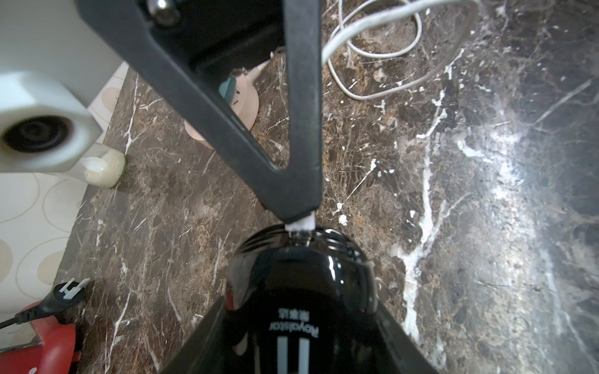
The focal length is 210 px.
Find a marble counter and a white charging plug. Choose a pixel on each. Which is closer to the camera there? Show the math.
Marble counter: pixel (453, 194), depth ≈ 16.7 cm
White charging plug: pixel (300, 224), depth ≈ 7.2 cm
Depths: 7.2 < 16.7
Closer: white charging plug
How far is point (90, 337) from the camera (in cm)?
28.8
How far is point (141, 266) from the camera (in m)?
0.284
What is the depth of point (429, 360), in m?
0.148
